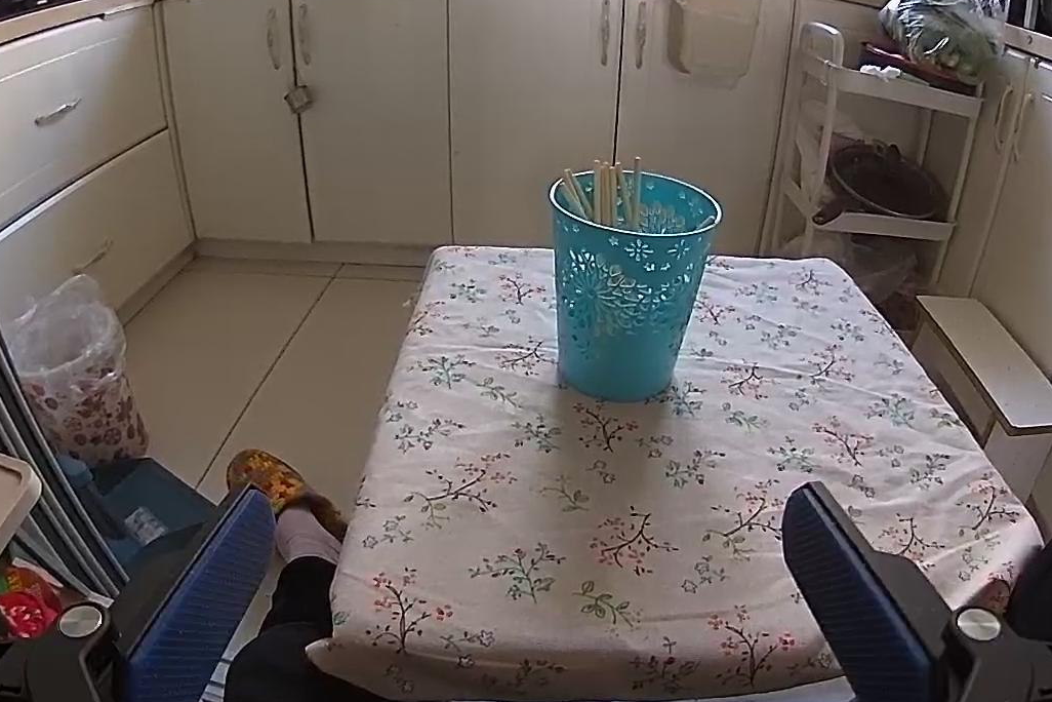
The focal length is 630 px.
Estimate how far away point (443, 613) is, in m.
0.34
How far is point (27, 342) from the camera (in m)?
0.81
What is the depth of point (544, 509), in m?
0.42
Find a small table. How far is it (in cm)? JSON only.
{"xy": [530, 569], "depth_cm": 37.1}
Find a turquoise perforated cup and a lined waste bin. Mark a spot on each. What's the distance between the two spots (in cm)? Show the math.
Turquoise perforated cup: at (619, 286), depth ≈ 45.6 cm
Lined waste bin: at (74, 363), depth ≈ 81.0 cm
Difference in the image plane ≈ 78.6 cm
Depth difference = 81.0 - 45.6 = 35.4 cm
Straight-line distance = √(difference in the image plane² + depth difference²) = √(78.6² + 35.4²) = 86.2 cm
